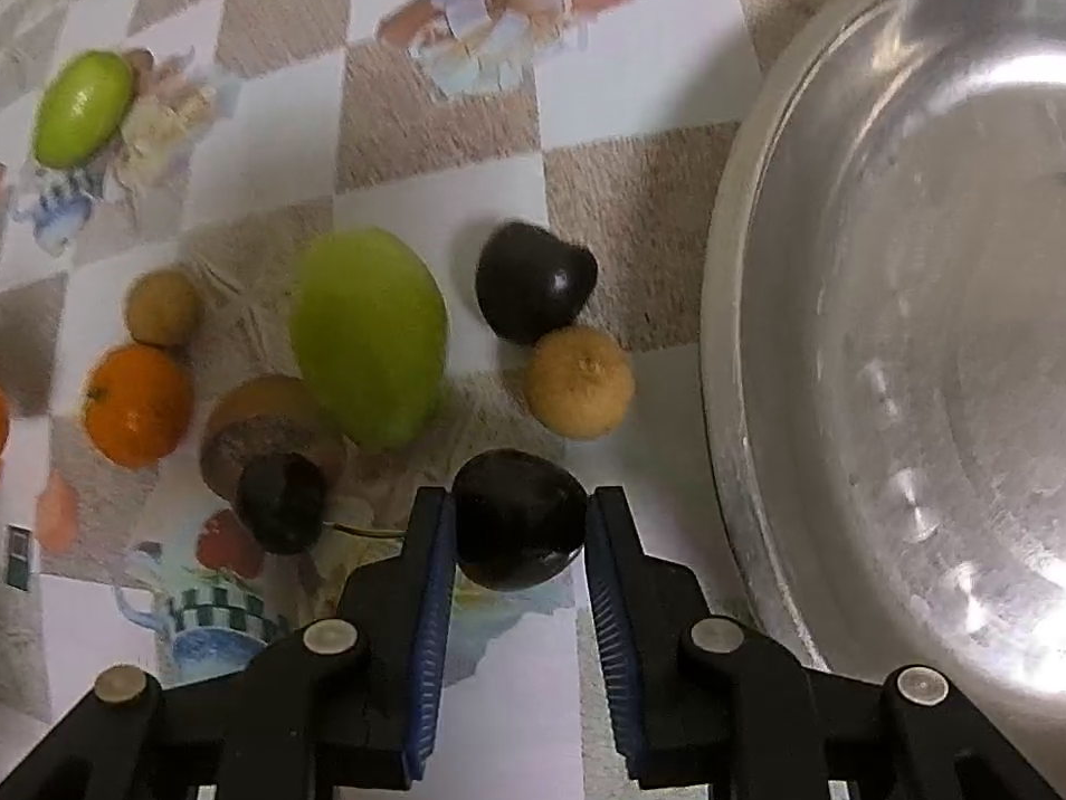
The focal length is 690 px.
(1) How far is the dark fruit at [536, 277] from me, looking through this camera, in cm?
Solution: 15.6 cm.
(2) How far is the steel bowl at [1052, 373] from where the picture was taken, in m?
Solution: 0.133 m.
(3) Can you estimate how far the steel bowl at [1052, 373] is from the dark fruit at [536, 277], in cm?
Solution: 13.4 cm.
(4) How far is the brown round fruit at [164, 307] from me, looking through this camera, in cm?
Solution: 19.3 cm.
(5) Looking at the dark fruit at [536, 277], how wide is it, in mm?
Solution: 27 mm.
